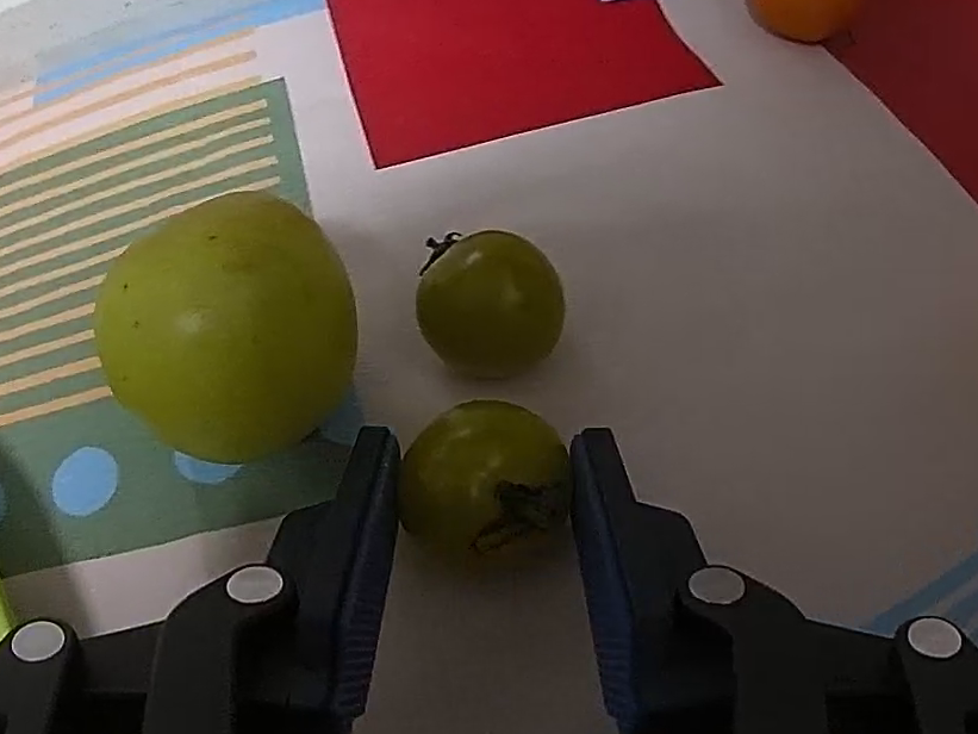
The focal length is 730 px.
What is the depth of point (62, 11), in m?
0.211
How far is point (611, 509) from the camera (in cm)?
9.3
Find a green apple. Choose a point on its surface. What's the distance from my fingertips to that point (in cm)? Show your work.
Where the fingertips would meet: at (482, 453), depth: about 13.1 cm
Green apple: at (224, 316), depth: about 11.3 cm
Forward = object depth - fingertip depth = 11.3 - 13.1 = -1.8 cm
Right of the fingertips: about -4.2 cm
Down from the fingertips: about -2.6 cm
Distance = sqrt(forward^2 + right^2 + down^2) = sqrt((-1.8)^2 + (-4.2)^2 + (-2.6)^2) = 5.3 cm
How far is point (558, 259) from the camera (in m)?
0.169
